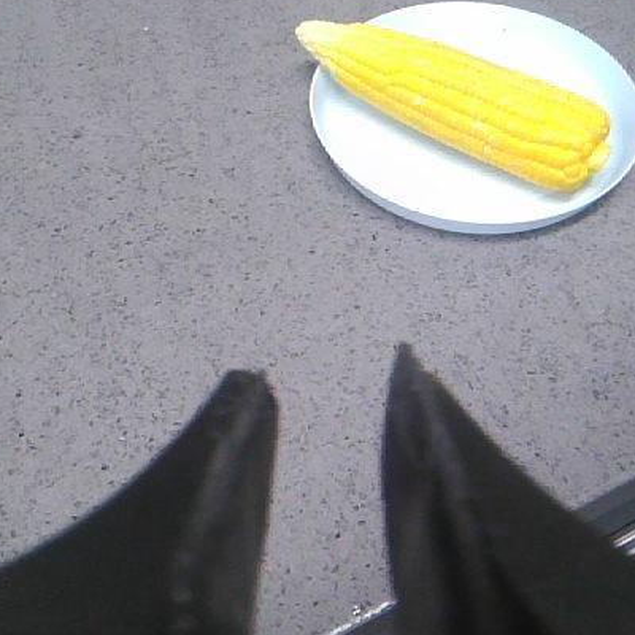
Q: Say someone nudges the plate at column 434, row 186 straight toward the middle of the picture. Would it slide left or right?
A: Left
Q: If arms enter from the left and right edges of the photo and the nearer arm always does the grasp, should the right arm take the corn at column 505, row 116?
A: Yes
